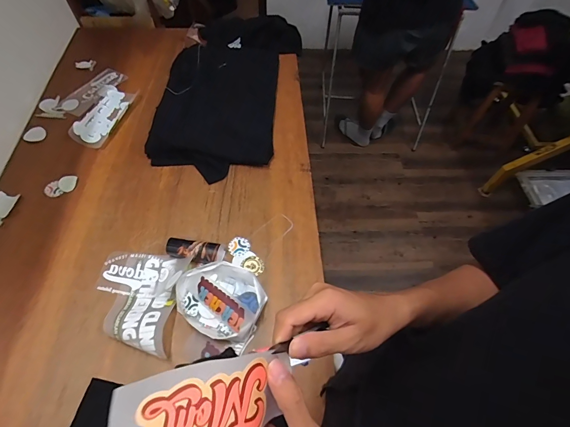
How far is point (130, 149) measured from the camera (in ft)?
3.308

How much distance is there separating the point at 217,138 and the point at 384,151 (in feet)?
4.837

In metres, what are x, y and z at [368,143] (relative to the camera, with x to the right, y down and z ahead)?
(0.552, -0.464, 2.126)

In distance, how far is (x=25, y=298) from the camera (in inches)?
29.90

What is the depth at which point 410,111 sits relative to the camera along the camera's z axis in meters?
2.221

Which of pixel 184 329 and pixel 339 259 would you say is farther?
pixel 339 259

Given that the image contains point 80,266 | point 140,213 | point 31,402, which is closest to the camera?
point 31,402

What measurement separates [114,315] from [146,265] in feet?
0.454

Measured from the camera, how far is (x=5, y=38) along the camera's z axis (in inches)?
41.71

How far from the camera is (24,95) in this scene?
3.476 ft

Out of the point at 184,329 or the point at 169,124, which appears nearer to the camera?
the point at 184,329

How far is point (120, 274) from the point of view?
2.600 ft

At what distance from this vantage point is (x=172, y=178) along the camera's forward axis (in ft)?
3.143

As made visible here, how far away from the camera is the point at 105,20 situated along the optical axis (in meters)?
1.332

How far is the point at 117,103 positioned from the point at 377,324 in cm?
114.7

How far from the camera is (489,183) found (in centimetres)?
195.2

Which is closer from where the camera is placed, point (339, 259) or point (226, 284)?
point (226, 284)

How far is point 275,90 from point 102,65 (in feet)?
2.162

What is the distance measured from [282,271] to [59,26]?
1.308m

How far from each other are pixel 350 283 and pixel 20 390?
1.321 meters

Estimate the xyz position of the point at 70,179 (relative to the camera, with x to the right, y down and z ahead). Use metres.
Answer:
(-0.617, -0.097, 0.926)

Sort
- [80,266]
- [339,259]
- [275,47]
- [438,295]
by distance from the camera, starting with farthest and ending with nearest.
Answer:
[339,259], [275,47], [80,266], [438,295]

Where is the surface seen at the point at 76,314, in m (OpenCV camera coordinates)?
(-0.478, 0.232, 0.740)
